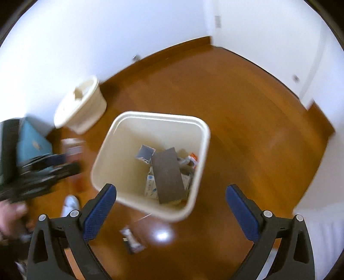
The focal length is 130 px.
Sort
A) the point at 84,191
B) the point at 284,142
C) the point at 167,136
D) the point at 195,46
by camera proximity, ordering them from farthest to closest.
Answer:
the point at 195,46
the point at 84,191
the point at 284,142
the point at 167,136

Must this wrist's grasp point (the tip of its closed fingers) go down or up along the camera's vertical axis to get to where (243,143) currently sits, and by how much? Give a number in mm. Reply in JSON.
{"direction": "up", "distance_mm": 56}

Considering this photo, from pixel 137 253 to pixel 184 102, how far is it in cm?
75.2

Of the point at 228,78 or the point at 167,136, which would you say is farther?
the point at 228,78

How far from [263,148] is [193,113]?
1.226 ft

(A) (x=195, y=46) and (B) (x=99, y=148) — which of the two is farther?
(A) (x=195, y=46)

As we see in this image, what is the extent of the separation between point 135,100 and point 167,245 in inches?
30.74

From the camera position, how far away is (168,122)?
30.8 centimetres

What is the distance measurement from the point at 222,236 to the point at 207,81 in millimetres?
801

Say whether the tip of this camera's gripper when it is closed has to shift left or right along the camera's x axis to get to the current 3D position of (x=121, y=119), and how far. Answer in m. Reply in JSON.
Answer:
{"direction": "left", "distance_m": 0.136}

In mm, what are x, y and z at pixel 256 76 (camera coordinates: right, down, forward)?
(585, -488, 671)

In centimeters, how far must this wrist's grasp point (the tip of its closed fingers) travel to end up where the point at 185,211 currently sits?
11.7

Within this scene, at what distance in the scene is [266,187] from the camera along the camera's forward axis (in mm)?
410

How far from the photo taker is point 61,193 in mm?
596

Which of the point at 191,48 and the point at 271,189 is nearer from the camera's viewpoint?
the point at 271,189

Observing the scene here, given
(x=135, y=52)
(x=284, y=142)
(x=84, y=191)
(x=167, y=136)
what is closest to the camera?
(x=167, y=136)

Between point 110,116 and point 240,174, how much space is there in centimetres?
78.3

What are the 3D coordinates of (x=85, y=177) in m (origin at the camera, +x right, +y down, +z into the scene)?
(-0.480, 0.166, 0.607)

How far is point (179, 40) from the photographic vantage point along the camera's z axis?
2.776 ft

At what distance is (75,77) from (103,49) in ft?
0.91

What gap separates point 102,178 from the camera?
29.3 cm

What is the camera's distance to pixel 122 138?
348 millimetres

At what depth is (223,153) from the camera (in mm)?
513

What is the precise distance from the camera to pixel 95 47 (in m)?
0.59

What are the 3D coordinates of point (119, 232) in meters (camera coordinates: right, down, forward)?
(-0.225, 0.363, 0.454)

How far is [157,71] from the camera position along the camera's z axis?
2.848 ft

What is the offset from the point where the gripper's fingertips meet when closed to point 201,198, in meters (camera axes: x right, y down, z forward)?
(0.110, 0.151, 0.330)
